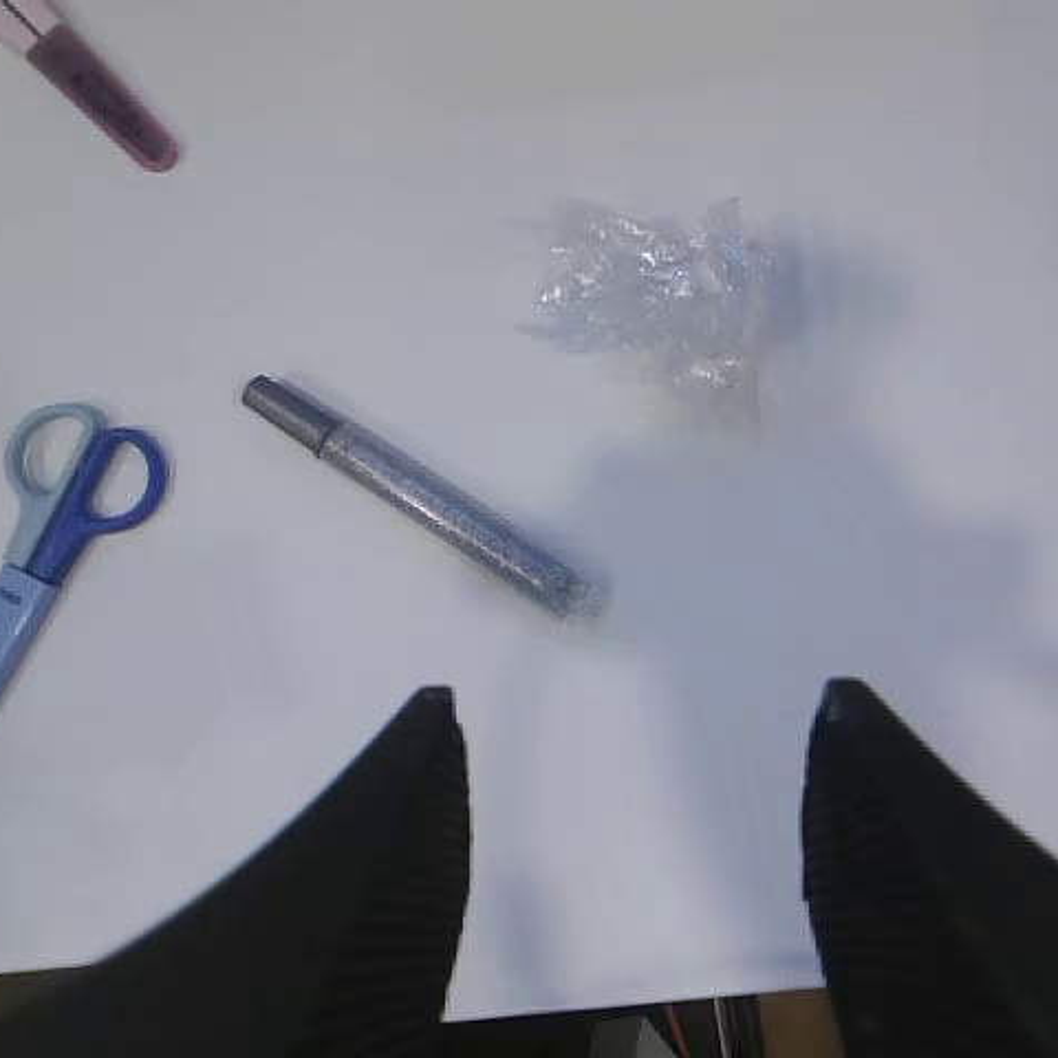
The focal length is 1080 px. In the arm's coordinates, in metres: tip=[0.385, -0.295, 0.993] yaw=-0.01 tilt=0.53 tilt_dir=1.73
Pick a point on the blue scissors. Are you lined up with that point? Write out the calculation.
Blue scissors: at (56, 527)
Where the gripper would land: (686, 636)
Gap right in the picture: about -0.201 m
Gap up in the picture: about 0.036 m
Picture right, in the arm's axes = (cos(yaw), sin(yaw)) = (cos(-0.01), sin(-0.01)) = (1.000, -0.010)
Picture up, in the arm's axes = (-sin(yaw), cos(yaw)) = (0.010, 1.000)
Move = gap right * picture right + gap up * picture up = -0.201 * (1.000, -0.010) + 0.036 * (0.010, 1.000) = (-0.201, 0.038) m
Goal = tip + move = (0.385, -0.295) + (-0.201, 0.038) = (0.184, -0.257) m
Length of the move = sqrt((-0.201)^2 + 0.038^2) = 0.205 m
Lined up (within 0.02 m)? 0.205 >= 0.02, so no
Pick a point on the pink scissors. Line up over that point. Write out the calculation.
Pink scissors: at (47, 42)
Where the gripper would land: (686, 636)
Gap right in the picture: about -0.224 m
Gap up in the picture: about 0.209 m
Picture right, in the arm's axes = (cos(yaw), sin(yaw)) = (cos(-0.01), sin(-0.01)) = (1.000, -0.010)
Picture up, in the arm's axes = (-sin(yaw), cos(yaw)) = (0.010, 1.000)
Move = gap right * picture right + gap up * picture up = -0.224 * (1.000, -0.010) + 0.209 * (0.010, 1.000) = (-0.222, 0.211) m
Goal = tip + move = (0.385, -0.295) + (-0.222, 0.211) = (0.163, -0.084) m
Length of the move = sqrt((-0.222)^2 + 0.211^2) = 0.306 m
Lined up already (within 0.02 m)? 0.306 >= 0.02, so no
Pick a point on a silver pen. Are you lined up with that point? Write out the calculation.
Silver pen: at (336, 439)
Where the gripper would land: (686, 636)
Gap right in the picture: about -0.109 m
Gap up in the picture: about 0.062 m
Picture right, in the arm's axes = (cos(yaw), sin(yaw)) = (cos(-0.01), sin(-0.01)) = (1.000, -0.010)
Picture up, in the arm's axes = (-sin(yaw), cos(yaw)) = (0.010, 1.000)
Move = gap right * picture right + gap up * picture up = -0.109 * (1.000, -0.010) + 0.062 * (0.010, 1.000) = (-0.108, 0.063) m
Goal = tip + move = (0.385, -0.295) + (-0.108, 0.063) = (0.277, -0.232) m
Length of the move = sqrt((-0.108)^2 + 0.063^2) = 0.125 m
Lined up (within 0.02 m)? 0.125 >= 0.02, so no
